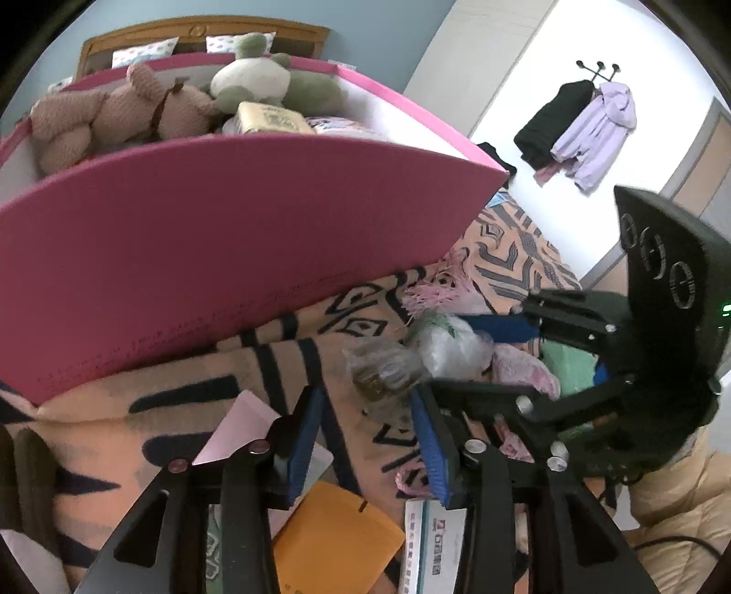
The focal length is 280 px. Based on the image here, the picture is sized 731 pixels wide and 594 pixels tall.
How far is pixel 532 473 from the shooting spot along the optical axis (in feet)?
0.210

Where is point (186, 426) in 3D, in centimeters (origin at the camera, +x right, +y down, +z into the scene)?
(-8.1, 4.6, 10.1)

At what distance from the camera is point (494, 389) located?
0.364 feet

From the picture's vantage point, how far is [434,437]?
0.273 ft

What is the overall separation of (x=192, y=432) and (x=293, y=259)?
8.9 centimetres

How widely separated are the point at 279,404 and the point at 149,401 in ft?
0.208

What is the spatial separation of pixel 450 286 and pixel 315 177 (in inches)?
6.91

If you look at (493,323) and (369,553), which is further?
(493,323)

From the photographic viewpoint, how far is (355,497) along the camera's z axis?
114mm

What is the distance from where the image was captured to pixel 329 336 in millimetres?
146

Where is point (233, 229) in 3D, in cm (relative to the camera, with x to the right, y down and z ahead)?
(-4.1, -2.9, 7.7)

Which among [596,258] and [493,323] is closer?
[493,323]

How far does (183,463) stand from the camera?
64mm

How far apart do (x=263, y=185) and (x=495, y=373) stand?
7.23 inches

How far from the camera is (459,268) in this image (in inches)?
9.48

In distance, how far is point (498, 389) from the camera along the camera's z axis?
10.9 centimetres

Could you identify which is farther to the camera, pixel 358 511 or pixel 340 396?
pixel 340 396
